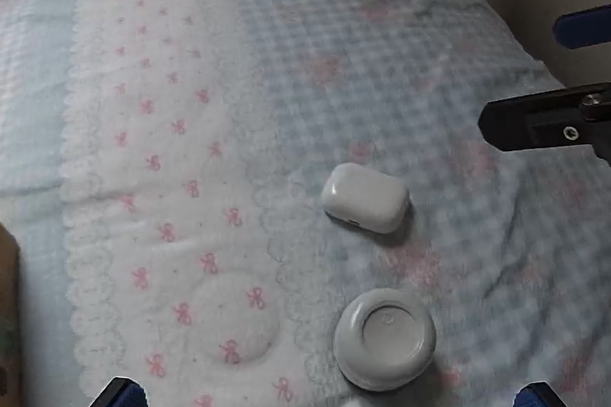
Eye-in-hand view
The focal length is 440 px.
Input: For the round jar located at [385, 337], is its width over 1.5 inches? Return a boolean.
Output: True
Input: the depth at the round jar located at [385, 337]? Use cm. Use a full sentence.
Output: In this image, the depth of the round jar located at [385, 337] is roughly 24.4 centimetres.
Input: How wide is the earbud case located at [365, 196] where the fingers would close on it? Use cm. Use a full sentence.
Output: To grasp the earbud case located at [365, 196], the gripper must open about 5.9 centimetres.
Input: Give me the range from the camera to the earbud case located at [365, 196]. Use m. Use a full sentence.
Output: The range from the camera to the earbud case located at [365, 196] is 0.292 metres.
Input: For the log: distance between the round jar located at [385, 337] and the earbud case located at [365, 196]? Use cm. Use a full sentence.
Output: Measured in 3D, the distance from the round jar located at [385, 337] to the earbud case located at [365, 196] is 10.0 centimetres.
